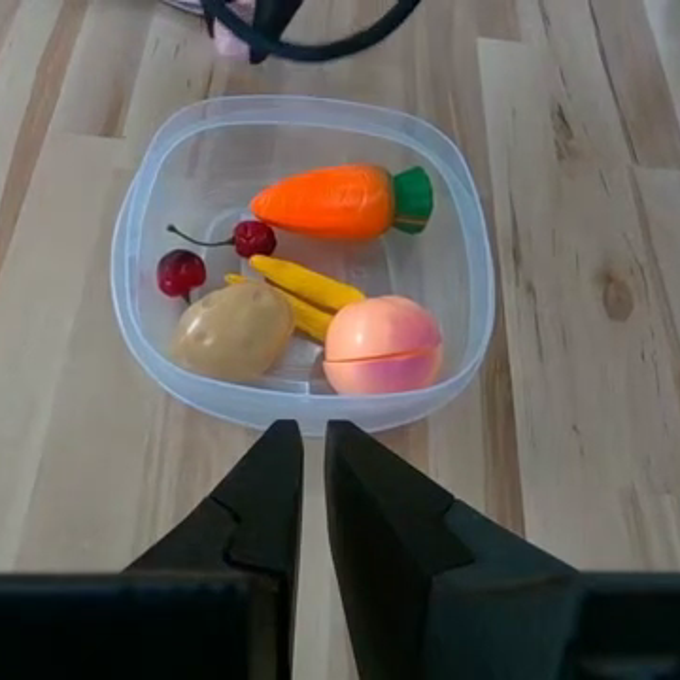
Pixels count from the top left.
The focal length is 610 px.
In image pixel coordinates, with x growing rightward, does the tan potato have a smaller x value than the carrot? Yes.
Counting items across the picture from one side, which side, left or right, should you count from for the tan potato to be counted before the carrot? Left.
